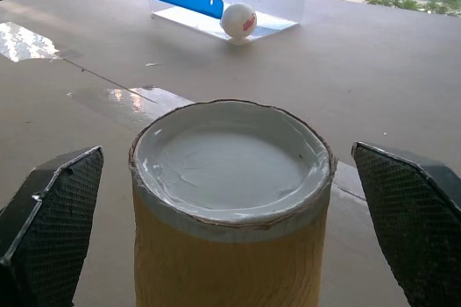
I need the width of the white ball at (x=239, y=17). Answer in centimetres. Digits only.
3.8
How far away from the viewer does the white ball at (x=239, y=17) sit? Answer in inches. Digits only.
14.6
